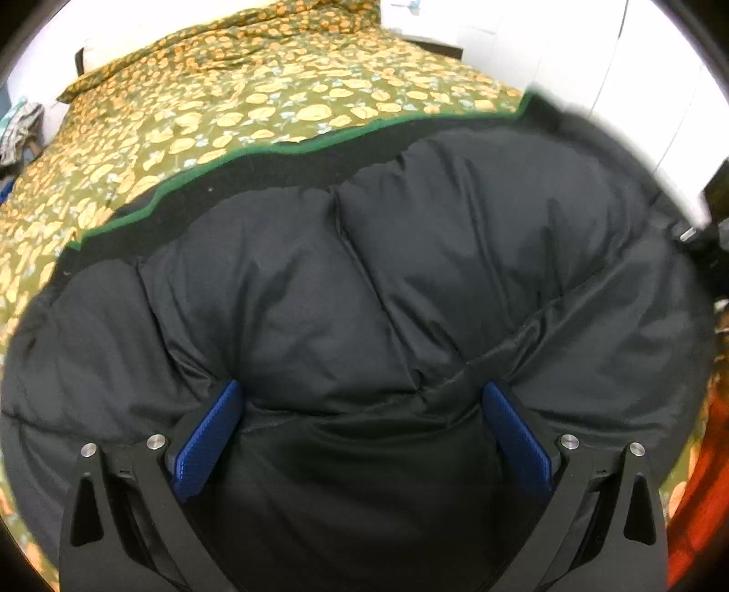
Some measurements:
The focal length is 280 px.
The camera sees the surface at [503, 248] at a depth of 10 cm.
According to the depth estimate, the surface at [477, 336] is 10 cm from the camera.
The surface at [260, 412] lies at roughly 10 cm from the camera.
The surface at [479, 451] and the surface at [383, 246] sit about 9 cm from each other.
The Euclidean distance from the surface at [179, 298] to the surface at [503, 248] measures 13 cm.
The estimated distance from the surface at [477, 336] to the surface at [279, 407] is 8 cm.
